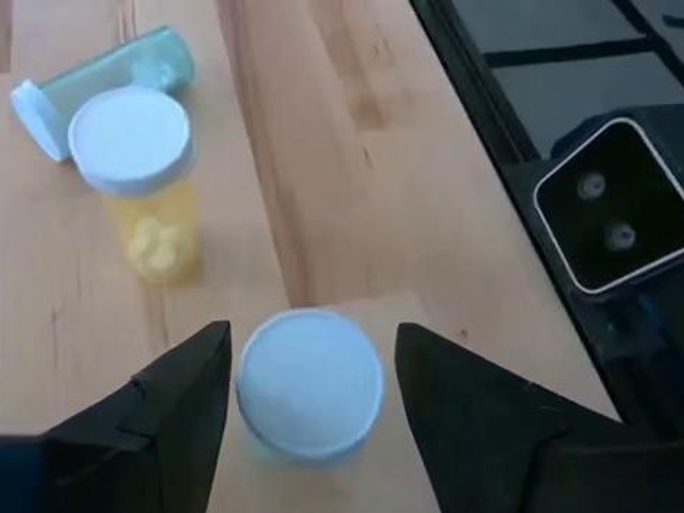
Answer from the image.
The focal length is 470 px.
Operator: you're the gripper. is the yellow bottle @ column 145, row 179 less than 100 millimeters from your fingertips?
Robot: yes
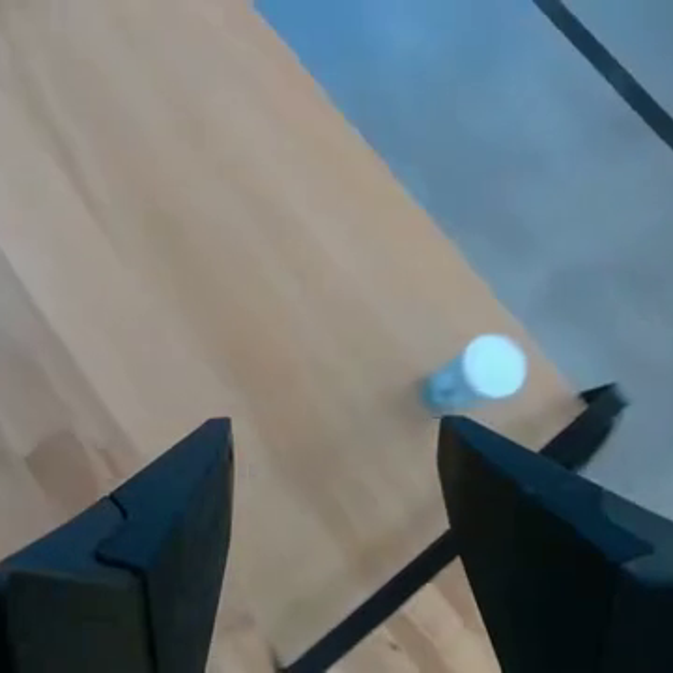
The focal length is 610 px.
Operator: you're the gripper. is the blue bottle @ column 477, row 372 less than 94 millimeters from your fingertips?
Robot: no
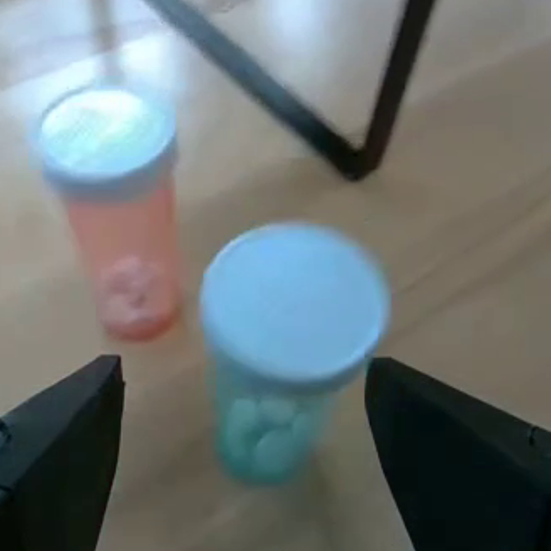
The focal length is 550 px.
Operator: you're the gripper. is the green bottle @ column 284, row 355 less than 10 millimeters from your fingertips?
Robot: no
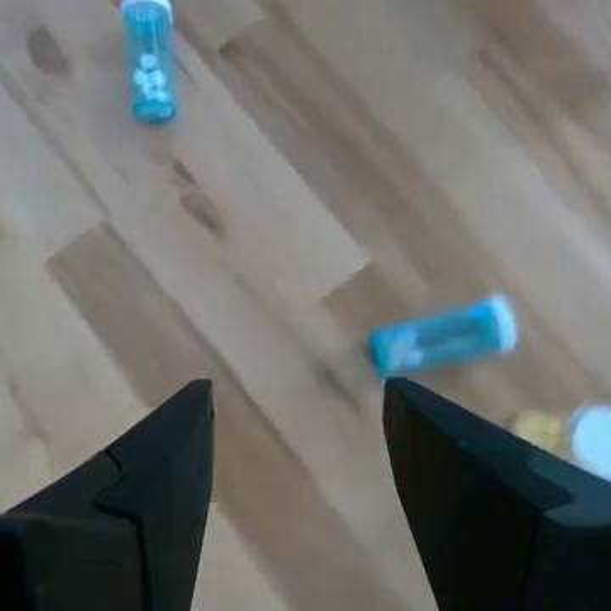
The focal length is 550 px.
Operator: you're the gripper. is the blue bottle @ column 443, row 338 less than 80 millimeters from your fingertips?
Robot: no
